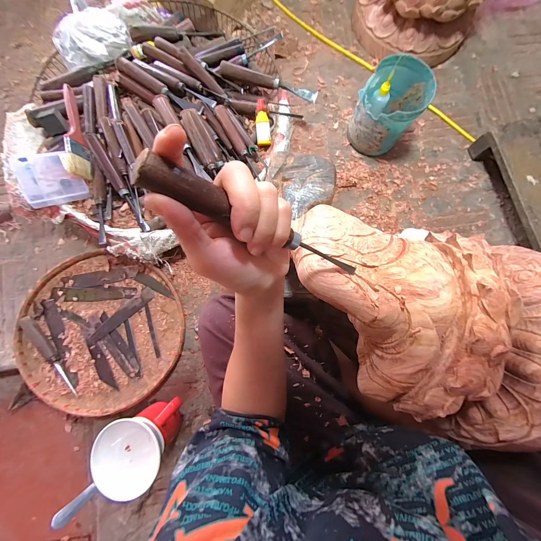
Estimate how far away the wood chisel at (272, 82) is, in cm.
45.0
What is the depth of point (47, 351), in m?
0.428
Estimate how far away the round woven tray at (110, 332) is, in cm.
45.6
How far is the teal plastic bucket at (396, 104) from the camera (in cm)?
45.5
